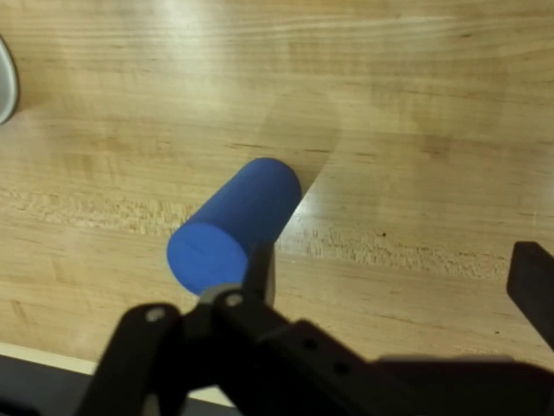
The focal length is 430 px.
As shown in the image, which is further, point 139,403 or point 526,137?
point 526,137

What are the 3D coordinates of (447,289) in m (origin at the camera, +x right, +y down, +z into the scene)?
(0.093, 0.045, 0.228)

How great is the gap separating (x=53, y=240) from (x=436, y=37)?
0.277m

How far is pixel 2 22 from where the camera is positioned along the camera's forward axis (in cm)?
25.2

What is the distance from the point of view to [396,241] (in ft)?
0.744

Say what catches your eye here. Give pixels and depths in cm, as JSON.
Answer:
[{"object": "blue cylinder", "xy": [254, 200], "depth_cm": 19.0}]

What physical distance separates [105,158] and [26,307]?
0.167 m

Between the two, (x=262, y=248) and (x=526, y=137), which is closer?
(x=262, y=248)

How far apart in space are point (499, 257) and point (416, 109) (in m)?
0.088

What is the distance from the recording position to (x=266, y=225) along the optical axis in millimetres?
187

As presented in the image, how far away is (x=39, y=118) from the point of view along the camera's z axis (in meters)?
0.273

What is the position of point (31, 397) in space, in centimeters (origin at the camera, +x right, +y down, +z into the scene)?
(-121.2, 94.2, 225.2)

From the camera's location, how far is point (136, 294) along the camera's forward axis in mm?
310

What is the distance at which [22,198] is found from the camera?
30.7 centimetres

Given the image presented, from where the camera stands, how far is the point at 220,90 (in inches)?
8.87

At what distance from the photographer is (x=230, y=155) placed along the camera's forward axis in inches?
9.42

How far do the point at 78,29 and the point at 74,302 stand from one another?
19.7 cm

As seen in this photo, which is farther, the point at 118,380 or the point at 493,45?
the point at 493,45
